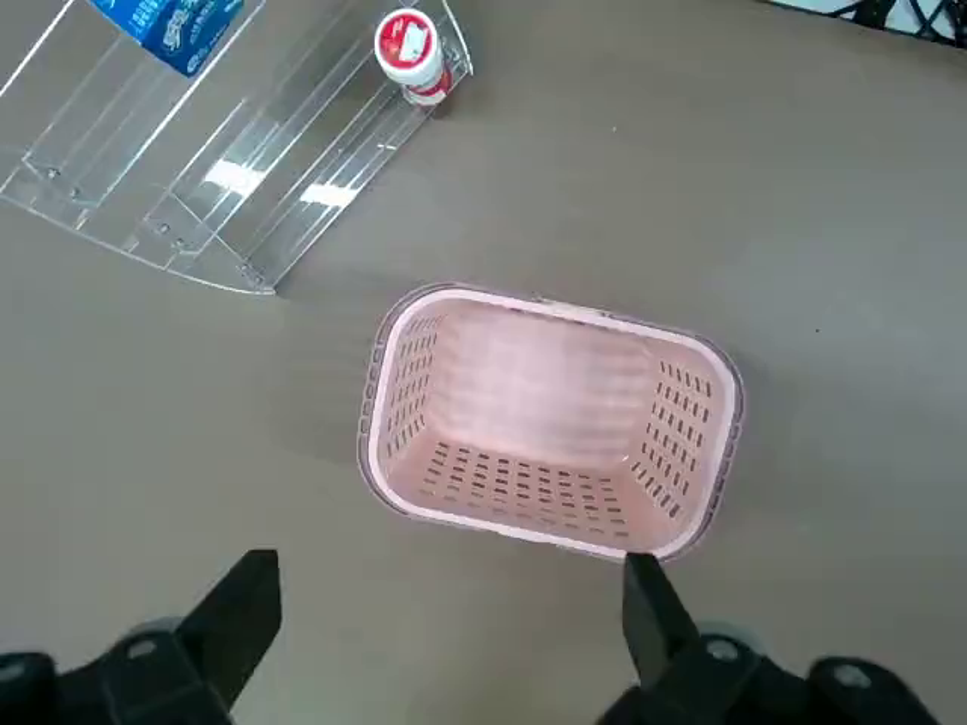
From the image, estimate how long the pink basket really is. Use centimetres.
around 30.1 centimeters
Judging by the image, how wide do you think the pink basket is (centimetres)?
around 20.0 centimeters
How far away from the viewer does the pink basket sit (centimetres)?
around 46.5 centimeters
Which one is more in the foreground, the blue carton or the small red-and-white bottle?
the blue carton
